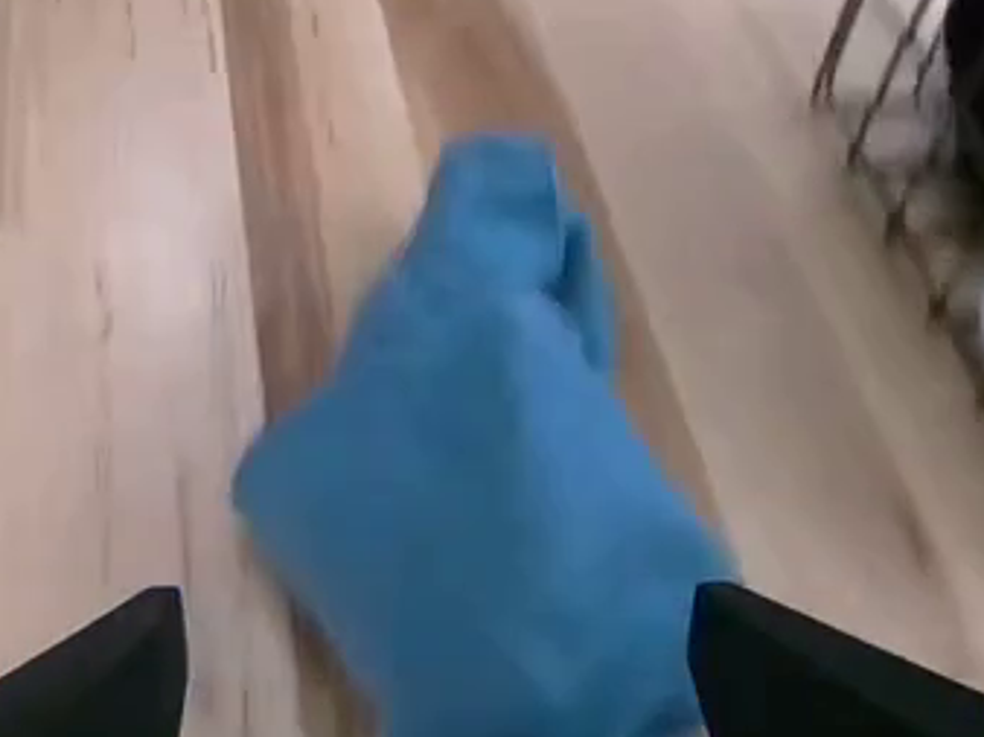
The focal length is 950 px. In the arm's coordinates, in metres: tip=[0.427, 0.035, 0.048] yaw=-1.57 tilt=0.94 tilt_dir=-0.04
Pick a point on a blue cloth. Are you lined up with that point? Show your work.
Blue cloth: at (487, 531)
Where the gripper would land if lowered straight down: (438, 674)
Gap right in the image ≈ 0.007 m
Gap up in the image ≈ 0.020 m
Image right, in the arm's axes = (cos(yaw), sin(yaw)) = (cos(-1.57), sin(-1.57)) = (0.001, -1.000)
Image up, in the arm's axes = (-sin(yaw), cos(yaw)) = (1.000, 0.001)
Move = gap right · image right + gap up · image up = 0.007 · (0.001, -1.000) + 0.020 · (1.000, 0.001) = (0.020, -0.007) m
New position = tip + move = (0.427, 0.035) + (0.020, -0.007) = (0.447, 0.028) m
Length of the move = √(0.020² + (-0.007)²) = 0.021 m
Lined up (within 0.02 m)? 0.021 ≥ 0.02, so no
